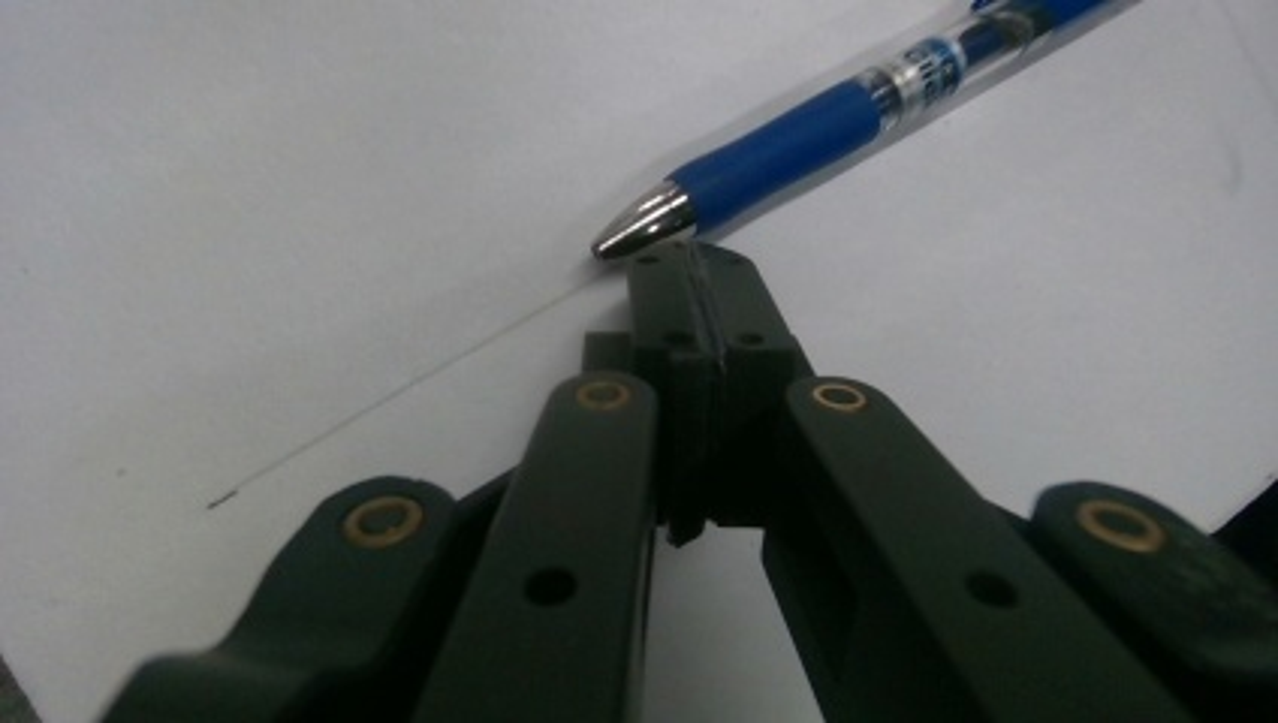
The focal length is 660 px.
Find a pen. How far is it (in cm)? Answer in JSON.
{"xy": [884, 97], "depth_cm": 11.1}
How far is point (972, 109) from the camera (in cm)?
12.5
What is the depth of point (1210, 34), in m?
0.140
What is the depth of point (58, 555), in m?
0.087
